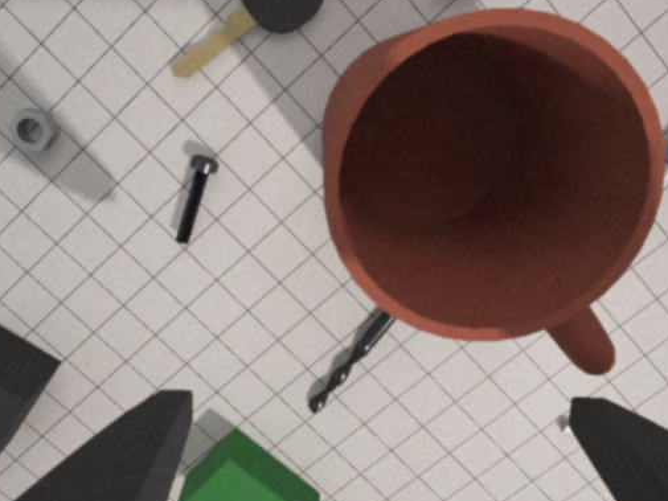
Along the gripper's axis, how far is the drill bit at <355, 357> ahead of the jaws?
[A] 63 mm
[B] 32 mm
[A] 63 mm
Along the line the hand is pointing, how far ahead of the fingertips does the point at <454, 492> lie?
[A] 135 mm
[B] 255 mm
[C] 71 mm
[C] 71 mm
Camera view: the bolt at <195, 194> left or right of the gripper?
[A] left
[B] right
[A] left
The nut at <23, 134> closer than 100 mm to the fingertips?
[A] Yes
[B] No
[B] No
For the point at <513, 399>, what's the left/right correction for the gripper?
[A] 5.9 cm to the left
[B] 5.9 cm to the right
[B] 5.9 cm to the right
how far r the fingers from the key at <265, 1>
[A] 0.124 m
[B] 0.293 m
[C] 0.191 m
[A] 0.124 m
